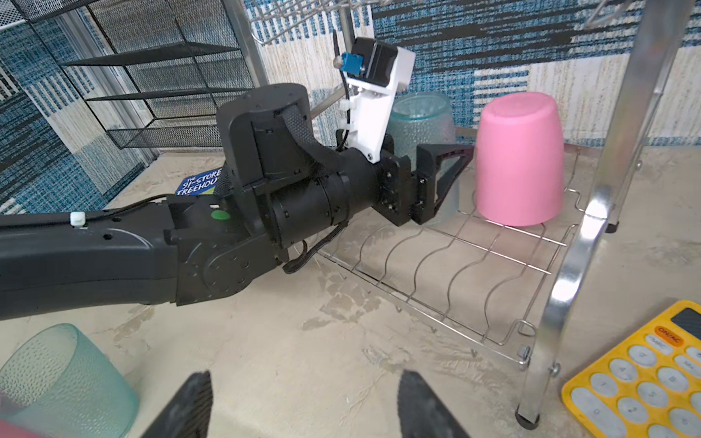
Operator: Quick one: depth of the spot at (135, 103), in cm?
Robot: The spot at (135, 103) sits about 73.4cm away.
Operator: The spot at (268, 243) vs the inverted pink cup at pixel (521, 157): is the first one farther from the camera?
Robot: No
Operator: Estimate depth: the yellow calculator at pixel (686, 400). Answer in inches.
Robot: 11.0in.
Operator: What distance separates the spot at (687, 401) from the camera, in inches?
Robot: Looks like 11.0in.
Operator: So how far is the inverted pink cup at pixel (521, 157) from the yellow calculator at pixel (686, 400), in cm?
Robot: I get 19.7cm.
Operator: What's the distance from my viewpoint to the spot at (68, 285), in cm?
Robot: 19.3cm.
